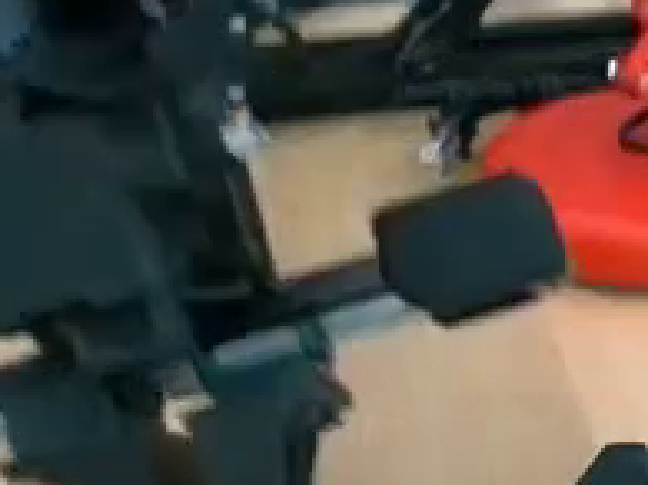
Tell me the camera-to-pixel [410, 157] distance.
around 0.525 metres
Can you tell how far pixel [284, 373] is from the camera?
around 0.237 metres
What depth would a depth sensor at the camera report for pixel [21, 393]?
around 0.248 metres
